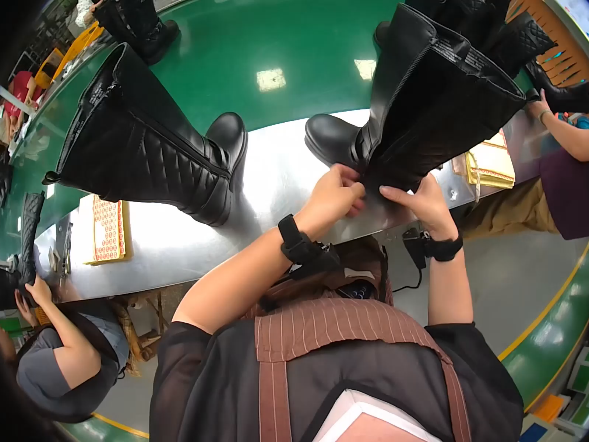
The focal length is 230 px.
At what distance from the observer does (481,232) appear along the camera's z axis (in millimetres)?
761

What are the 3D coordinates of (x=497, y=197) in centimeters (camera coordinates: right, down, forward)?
(80.1, -9.3, 62.2)

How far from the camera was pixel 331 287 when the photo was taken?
0.39m

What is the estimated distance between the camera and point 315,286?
390 mm

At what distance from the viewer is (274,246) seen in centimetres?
27.5

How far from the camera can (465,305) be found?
283mm

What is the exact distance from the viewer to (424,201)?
283 millimetres

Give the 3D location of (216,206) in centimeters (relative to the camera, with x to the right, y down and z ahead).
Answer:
(-11.9, -2.1, 32.9)

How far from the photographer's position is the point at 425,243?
314 mm

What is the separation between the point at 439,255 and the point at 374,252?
0.23 meters

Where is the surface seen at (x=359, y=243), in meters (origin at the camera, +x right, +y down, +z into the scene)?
(0.155, 0.054, 0.522)

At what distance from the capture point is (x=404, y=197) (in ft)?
0.98

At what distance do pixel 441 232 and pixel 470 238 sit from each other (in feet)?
2.73

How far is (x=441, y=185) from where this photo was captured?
0.38 meters
